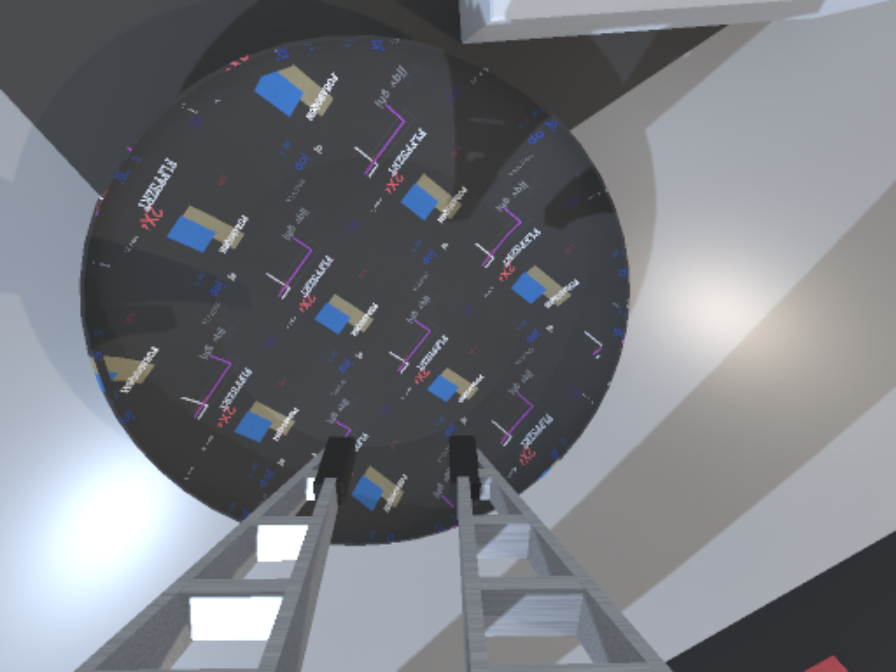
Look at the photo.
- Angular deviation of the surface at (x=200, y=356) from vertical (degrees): 64
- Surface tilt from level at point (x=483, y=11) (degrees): 89
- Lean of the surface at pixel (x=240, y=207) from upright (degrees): 67
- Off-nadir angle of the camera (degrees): 25
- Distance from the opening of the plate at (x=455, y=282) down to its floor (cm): 2.4
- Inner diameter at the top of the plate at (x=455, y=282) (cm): 18.6
